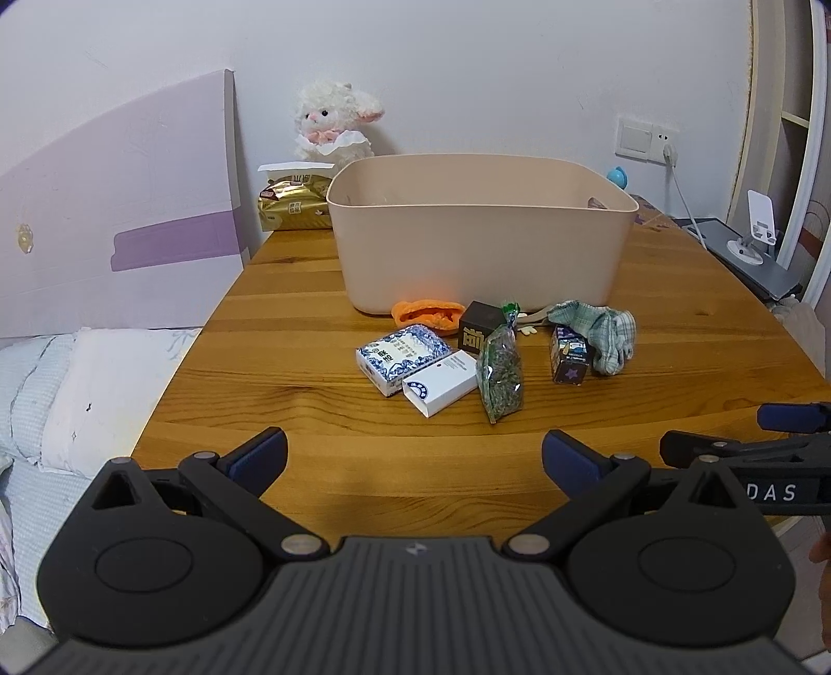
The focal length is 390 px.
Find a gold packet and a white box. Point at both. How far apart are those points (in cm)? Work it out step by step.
Gold packet: pixel (296, 205), depth ≈ 53.7 cm
White box: pixel (442, 382), depth ≈ 28.5 cm
Offset in the image plane ≈ 30.4 cm
Depth offset = 53.7 - 28.5 = 25.2 cm
Straight-line distance = √(offset in the image plane² + depth offset²) = √(30.4² + 25.2²) = 39.5 cm
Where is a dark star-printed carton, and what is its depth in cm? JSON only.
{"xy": [572, 359], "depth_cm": 28.7}
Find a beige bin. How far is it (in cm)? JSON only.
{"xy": [478, 234], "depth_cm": 31.1}
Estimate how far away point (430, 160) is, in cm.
45.3
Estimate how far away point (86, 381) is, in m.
0.665
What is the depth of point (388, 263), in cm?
33.3
